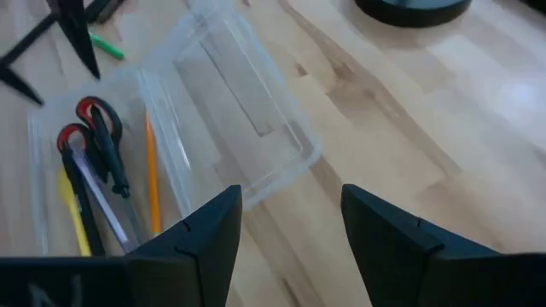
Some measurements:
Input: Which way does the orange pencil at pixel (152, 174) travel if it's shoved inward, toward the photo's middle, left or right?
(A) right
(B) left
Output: (A) right
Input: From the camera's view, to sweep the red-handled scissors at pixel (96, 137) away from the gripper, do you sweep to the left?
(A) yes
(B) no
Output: (A) yes
